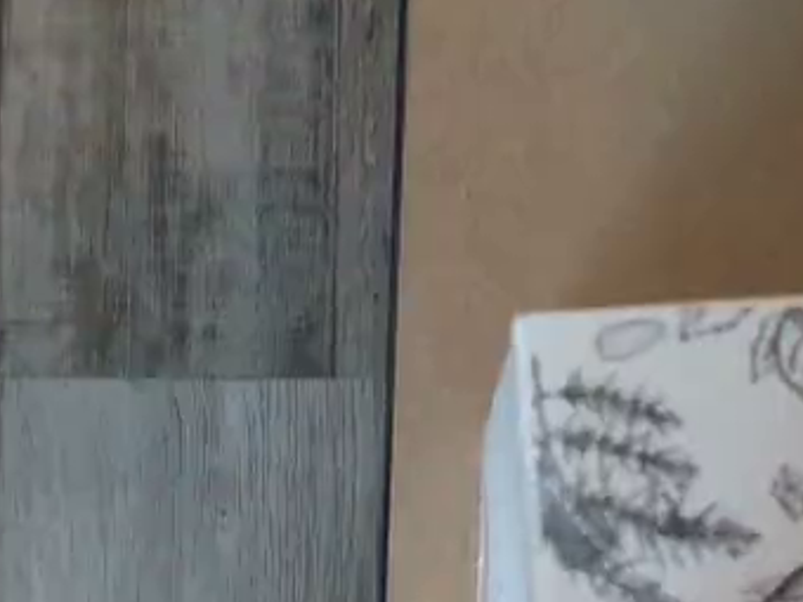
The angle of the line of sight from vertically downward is 7°.
